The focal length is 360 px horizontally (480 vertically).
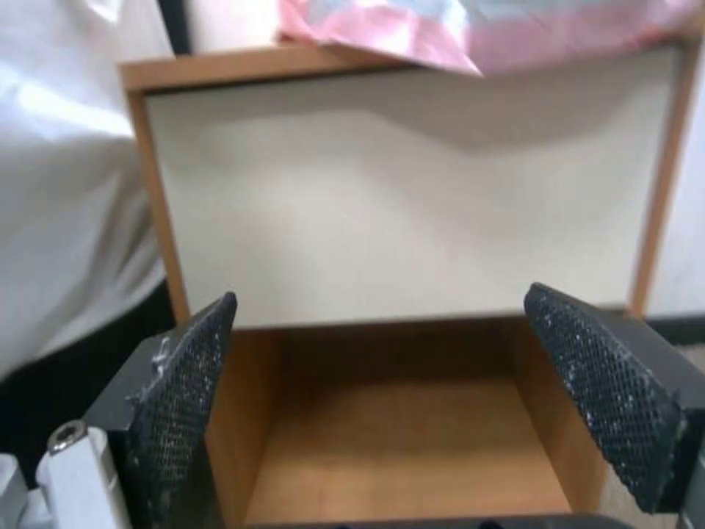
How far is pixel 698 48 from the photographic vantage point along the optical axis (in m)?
0.234

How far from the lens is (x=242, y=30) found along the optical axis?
0.531 metres

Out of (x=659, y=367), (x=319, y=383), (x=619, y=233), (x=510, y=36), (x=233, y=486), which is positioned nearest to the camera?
(x=659, y=367)

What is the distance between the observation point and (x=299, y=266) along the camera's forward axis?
30.3cm

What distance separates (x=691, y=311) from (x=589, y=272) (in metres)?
0.572

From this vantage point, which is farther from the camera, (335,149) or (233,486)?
(233,486)

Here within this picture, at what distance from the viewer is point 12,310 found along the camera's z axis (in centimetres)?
22.6

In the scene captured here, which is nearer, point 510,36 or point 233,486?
point 510,36

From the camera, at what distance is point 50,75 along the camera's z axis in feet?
0.894

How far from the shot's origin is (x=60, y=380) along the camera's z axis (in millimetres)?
289

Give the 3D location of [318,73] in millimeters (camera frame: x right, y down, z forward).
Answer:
(-24, -104, 251)

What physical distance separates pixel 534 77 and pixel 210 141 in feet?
0.787

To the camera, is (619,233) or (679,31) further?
(619,233)

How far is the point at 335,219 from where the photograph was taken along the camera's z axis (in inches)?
11.33

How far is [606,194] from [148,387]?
316mm

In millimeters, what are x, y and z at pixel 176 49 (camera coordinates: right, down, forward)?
(-260, -243, 519)

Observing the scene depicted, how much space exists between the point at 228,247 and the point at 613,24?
0.300m

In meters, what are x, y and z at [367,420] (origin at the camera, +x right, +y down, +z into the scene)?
(0.021, 0.163, 0.511)

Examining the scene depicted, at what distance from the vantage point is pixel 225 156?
0.900ft

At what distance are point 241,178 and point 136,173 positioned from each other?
0.153 m

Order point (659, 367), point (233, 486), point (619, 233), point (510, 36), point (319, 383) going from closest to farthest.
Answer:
1. point (659, 367)
2. point (510, 36)
3. point (619, 233)
4. point (233, 486)
5. point (319, 383)

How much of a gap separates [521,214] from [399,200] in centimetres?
9.7

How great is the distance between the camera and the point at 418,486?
16.96 inches
